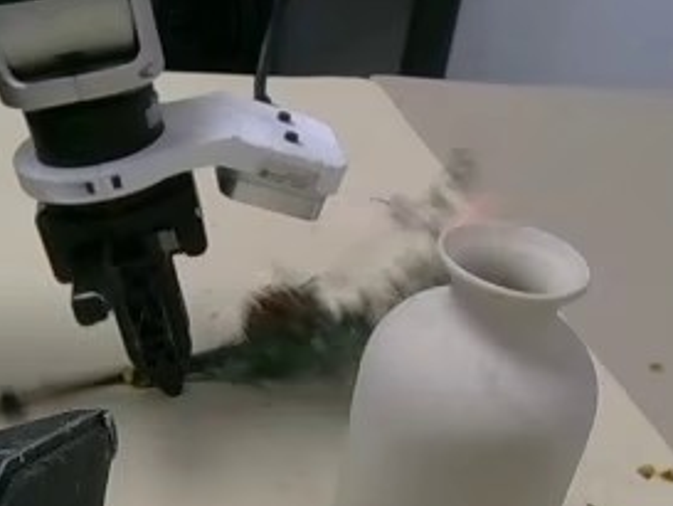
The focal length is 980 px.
What's the distance to the spot at (250,178) from the camera position? No need to be exact. Tell me briefly.
Answer:
About 37 cm from the camera.
Camera-to-bottle vase located at (457,443) range? No need to be exact. Tell me briefly.
Answer:
Somewhere near 28 cm.
What's the depth of the spot at (489,438) in this frame? No need to be exact. Tell me briefly.
Answer:
Depth: 28 cm.
Depth ordering question: the spot at (48,425) in front of the spot at (213,396) relative to the camera?
Answer:
yes
If you measured from the camera, would the spot at (563,430) or the spot at (205,420) be closer? Tell me briefly.
Answer:
The spot at (563,430), by the look of it.
